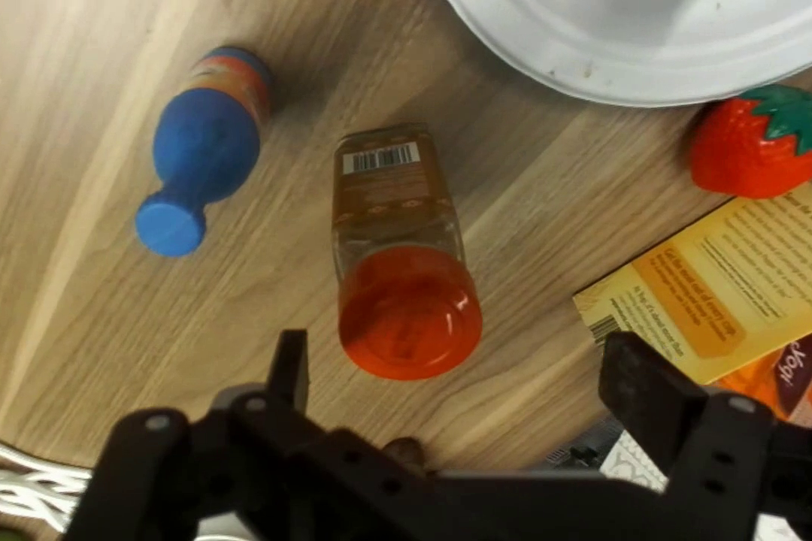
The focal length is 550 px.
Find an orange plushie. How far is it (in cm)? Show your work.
Location: (756, 143)
Endpoints: (758, 87), (758, 198)
Apparent size = 198 − 87 = 111 px
Actual size ≈ 4.2 cm
Distance from the camera = focal length × actual size ÷ apparent size = 550 × 4.2 ÷ 111 = 20.8 cm
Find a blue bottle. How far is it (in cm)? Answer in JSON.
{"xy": [207, 140], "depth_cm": 16.0}
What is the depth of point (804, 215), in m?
0.229
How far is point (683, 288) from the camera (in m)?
0.250
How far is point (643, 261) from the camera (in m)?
0.273
